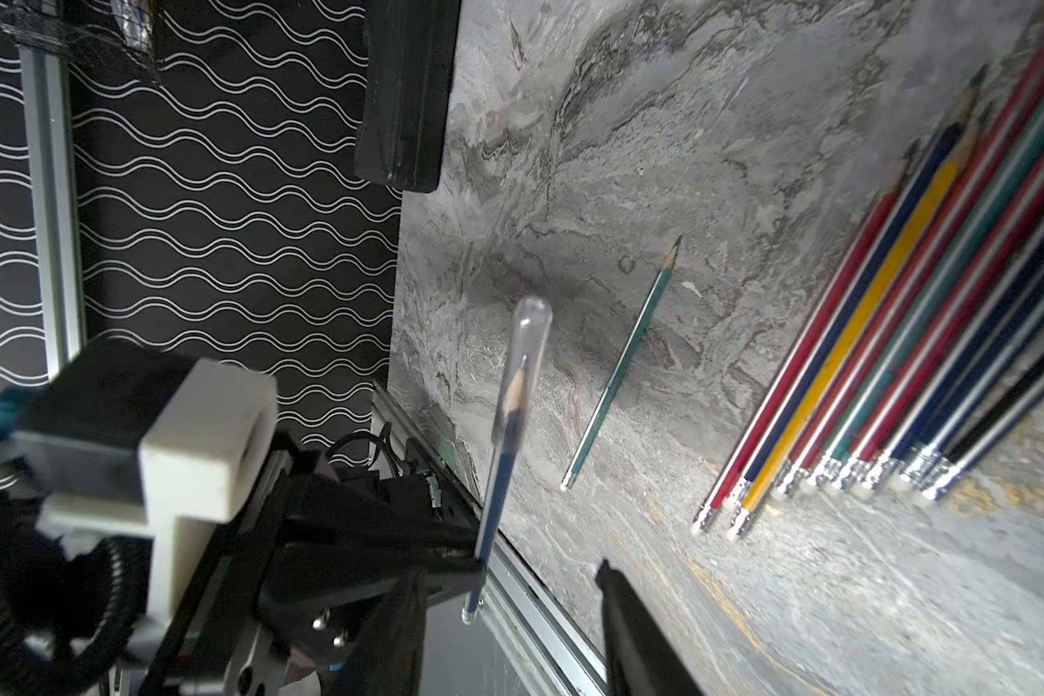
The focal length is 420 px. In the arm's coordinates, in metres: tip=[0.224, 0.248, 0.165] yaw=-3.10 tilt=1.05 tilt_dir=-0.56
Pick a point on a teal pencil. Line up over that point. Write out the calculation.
Teal pencil: pixel (619, 371)
Spot straight below the gripper: (814, 494)
Error right in the image: about -0.108 m
Error up in the image: about 0.050 m
Image right, in the arm's axes = (cos(yaw), sin(yaw)) = (cos(-3.10), sin(-3.10)) = (-0.999, -0.042)
Image up, in the arm's axes = (-sin(yaw), cos(yaw)) = (0.042, -0.999)
Move = error right * image right + error up * image up = -0.108 * (-0.999, -0.042) + 0.050 * (0.042, -0.999) = (0.110, -0.045) m
New position = tip + move = (0.224, 0.248) + (0.110, -0.045) = (0.334, 0.203) m
Length of the move = sqrt(0.110^2 + (-0.045)^2) = 0.119 m
Lined up to begin with (within 0.02 m)? 0.119 >= 0.02, so no
